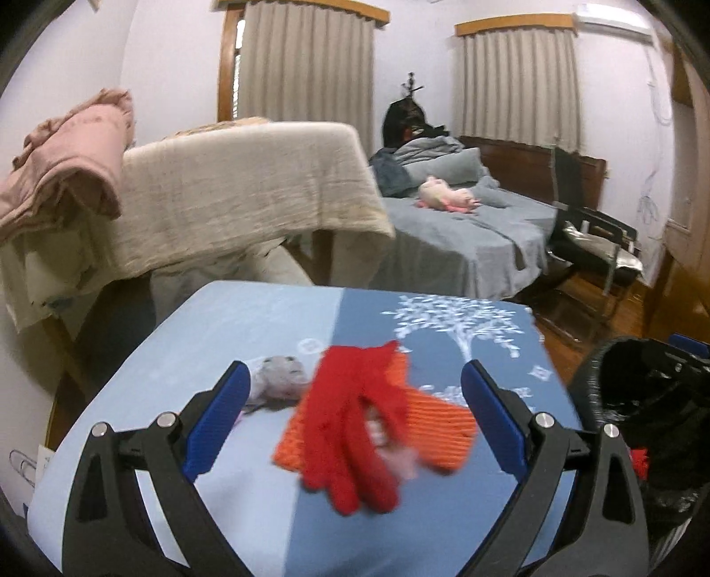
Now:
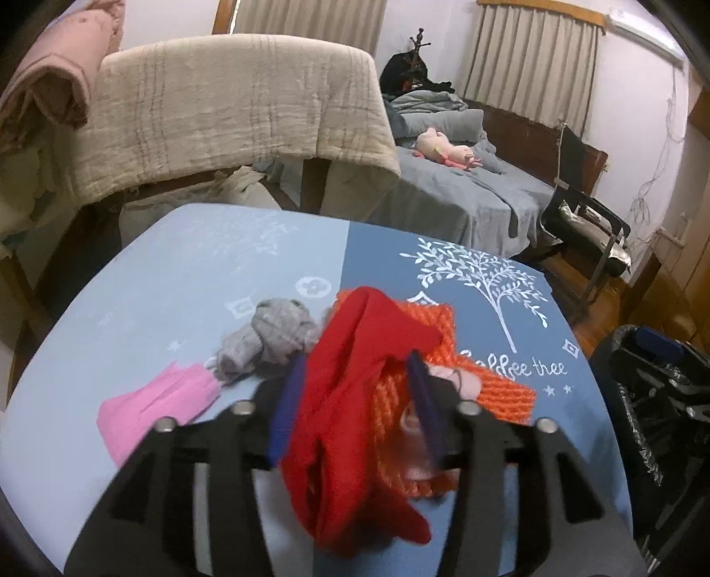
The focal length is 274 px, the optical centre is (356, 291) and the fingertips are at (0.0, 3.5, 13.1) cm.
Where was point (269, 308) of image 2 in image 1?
[270, 362]
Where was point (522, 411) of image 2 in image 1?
[466, 428]
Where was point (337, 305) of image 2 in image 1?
[321, 358]
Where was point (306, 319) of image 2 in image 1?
[296, 369]
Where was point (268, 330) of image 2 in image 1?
[270, 376]
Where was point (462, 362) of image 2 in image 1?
[413, 394]
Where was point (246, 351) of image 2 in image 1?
[256, 390]
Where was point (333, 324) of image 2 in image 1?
[319, 372]
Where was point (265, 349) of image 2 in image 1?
[268, 388]
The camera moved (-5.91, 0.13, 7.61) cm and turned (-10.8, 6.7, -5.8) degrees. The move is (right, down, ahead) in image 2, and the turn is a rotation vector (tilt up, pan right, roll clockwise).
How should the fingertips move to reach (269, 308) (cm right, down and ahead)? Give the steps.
In image 1: (270, 362)
Lens distortion: too large to triangulate
Estimated depth ≈ 15.6 cm
Right of the camera ≈ -5.2 cm
Down from the camera ≈ 1.0 cm
From the fingertips = (right, down, depth) - fingertips = (-5.2, 1.0, 15.6) - (0.0, 3.5, 13.1) = (-5.2, -2.5, 2.5) cm
Between the fingers? no
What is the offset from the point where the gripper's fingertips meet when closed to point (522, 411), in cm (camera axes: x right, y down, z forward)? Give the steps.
In image 1: (466, 428)
Lens distortion: too large to triangulate
Estimated depth ≈ 15.7 cm
Right of the camera ≈ 12.0 cm
Down from the camera ≈ 8.7 cm
From the fingertips = (right, down, depth) - fingertips = (12.0, 8.7, 15.7) - (0.0, 3.5, 13.1) = (12.0, 5.2, 2.6) cm
Between the fingers? no
